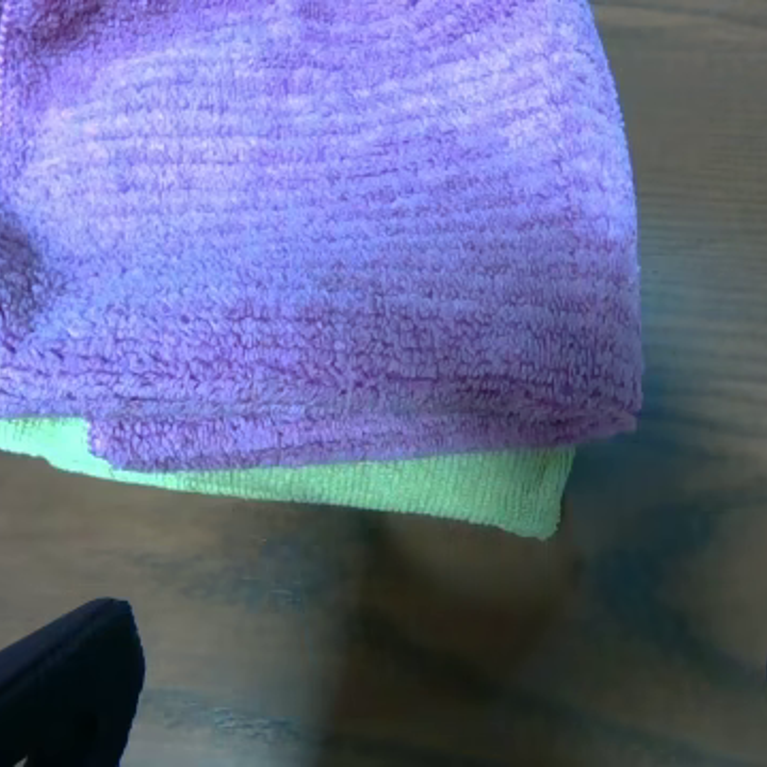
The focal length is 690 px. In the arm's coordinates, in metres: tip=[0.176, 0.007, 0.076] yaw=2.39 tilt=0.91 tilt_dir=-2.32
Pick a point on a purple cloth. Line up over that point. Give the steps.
Purple cloth: at (278, 256)
Where the gripper would land: (435, 673)
Error right in the picture ~ -0.036 m
Error up in the picture ~ 0.079 m
Picture right, in the arm's axes = (cos(yaw), sin(yaw)) = (cos(2.39), sin(2.39)) = (-0.731, 0.683)
Picture up, in the arm's axes = (-sin(yaw), cos(yaw)) = (-0.683, -0.731)
Move = error right * picture right + error up * picture up = -0.036 * (-0.731, 0.683) + 0.079 * (-0.683, -0.731) = (-0.028, -0.082) m
Goal = tip + move = (0.176, 0.007) + (-0.028, -0.082) = (0.148, -0.075) m
Distance to move = sqrt((-0.028)**2 + (-0.082)**2) = 0.087 m
Lined up before moving (within 0.02 m)? 0.087 >= 0.02, so no
